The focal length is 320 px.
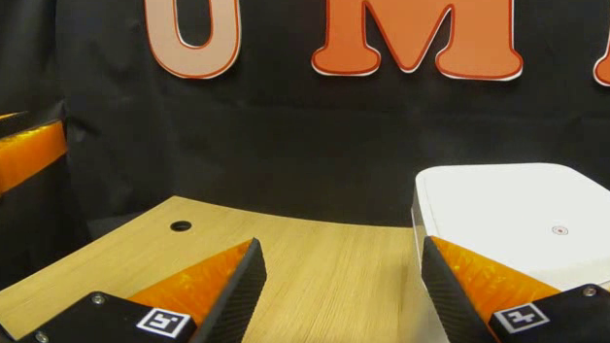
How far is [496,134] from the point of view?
46.0 cm

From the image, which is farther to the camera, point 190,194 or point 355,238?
point 190,194

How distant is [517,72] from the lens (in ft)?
1.260

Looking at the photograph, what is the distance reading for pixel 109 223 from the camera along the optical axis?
0.749 meters

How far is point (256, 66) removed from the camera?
52.7cm

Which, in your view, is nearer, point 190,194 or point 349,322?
point 349,322

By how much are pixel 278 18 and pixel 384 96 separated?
0.233 metres

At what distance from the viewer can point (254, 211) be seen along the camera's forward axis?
2.503 feet

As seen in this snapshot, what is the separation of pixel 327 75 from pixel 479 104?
0.262 metres

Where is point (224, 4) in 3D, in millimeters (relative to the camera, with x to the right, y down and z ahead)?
(-153, -328, 469)

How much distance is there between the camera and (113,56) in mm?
575

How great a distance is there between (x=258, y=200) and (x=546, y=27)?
70.6 cm

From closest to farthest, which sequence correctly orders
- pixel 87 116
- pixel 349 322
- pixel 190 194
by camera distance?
pixel 349 322
pixel 87 116
pixel 190 194

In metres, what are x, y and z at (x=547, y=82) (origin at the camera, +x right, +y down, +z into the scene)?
(0.394, -0.145, 0.374)

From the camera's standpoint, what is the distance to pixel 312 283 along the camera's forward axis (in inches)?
20.01

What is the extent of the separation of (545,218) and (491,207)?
2.07 inches

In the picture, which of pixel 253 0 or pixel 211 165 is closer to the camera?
pixel 253 0

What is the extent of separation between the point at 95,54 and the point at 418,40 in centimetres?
68.3

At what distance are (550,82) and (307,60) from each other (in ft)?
1.377

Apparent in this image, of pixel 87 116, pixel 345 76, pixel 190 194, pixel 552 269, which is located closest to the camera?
pixel 552 269

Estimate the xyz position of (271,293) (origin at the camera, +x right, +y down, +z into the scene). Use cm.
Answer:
(-5.9, 23.4, 48.3)

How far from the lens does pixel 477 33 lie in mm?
370

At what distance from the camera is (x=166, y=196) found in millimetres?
804
